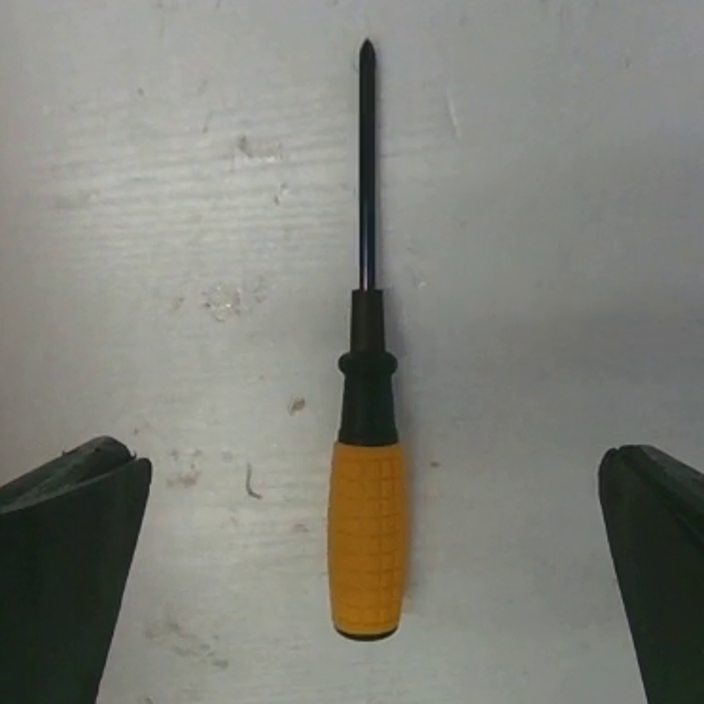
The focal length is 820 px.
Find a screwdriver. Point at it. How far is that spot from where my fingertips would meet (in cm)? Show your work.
Where the fingertips would meet: pixel (368, 455), depth ≈ 14.9 cm
Screwdriver: pixel (366, 521), depth ≈ 22.0 cm
Ahead = object depth - fingertip depth = 22.0 - 14.9 = 7.1 cm
Right of the fingertips ≈ -0.2 cm
Down from the fingertips ≈ 2.6 cm
Total distance = √(ahead² + right² + down²) = √(7.1² + (-0.2)² + 2.6²) = 7.6 cm
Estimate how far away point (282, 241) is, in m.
0.229
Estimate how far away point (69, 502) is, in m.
0.115
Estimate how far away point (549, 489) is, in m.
0.236
